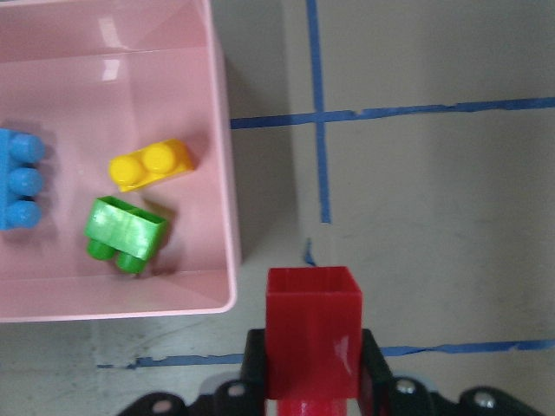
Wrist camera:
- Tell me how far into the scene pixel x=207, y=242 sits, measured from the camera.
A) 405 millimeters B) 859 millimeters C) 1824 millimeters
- A)
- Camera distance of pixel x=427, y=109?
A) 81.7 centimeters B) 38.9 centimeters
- B)
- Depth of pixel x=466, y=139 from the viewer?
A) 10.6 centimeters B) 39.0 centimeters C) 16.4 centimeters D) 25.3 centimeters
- B)
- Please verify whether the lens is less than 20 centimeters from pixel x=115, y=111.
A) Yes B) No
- B)
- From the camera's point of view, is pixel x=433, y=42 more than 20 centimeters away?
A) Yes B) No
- A)
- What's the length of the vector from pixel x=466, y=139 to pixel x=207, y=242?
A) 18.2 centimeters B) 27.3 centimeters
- B)
